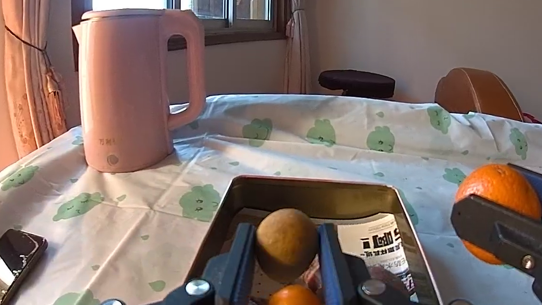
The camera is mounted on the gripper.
Using a depth slice that isolates whichever of the pink kettle at column 135, row 90 and the brown round fruit at column 286, row 244 is nearer, would the slice exclude the brown round fruit at column 286, row 244?
=> No
Towing the pink kettle at column 135, row 90 and the brown round fruit at column 286, row 244 away from the lens together, is the brown round fruit at column 286, row 244 the trailing one?
=> Yes
If the wrist rolled 180 degrees so the camera is upside down, would the pink kettle at column 135, row 90 show up to the right or left of the brown round fruit at column 286, row 244?
=> Right
If the brown round fruit at column 286, row 244 is handed over to where the pink kettle at column 135, row 90 sits, which way does it travel in the image, left or right?
=> Left
